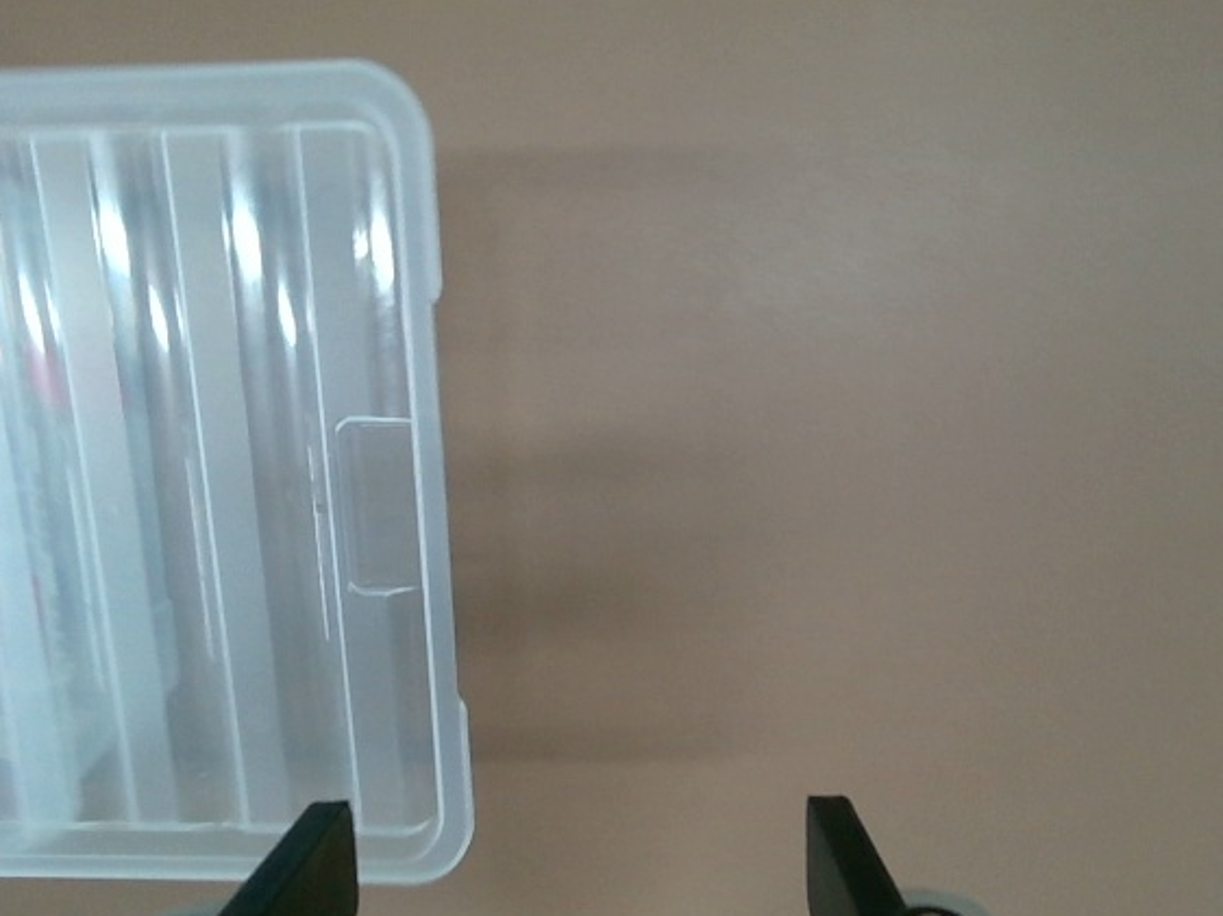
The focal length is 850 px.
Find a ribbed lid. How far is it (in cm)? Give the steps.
Pixel: (199, 466)
Edges: (204, 66), (204, 877)
Apparent size = 877 - 66 = 811 px
True size ≈ 39.6 cm
Depth = focal length * true size / apparent size = 850 * 39.6 / 811 = 41.5 cm
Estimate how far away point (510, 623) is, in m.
0.596
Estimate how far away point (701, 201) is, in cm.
53.4
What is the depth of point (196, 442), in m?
0.438
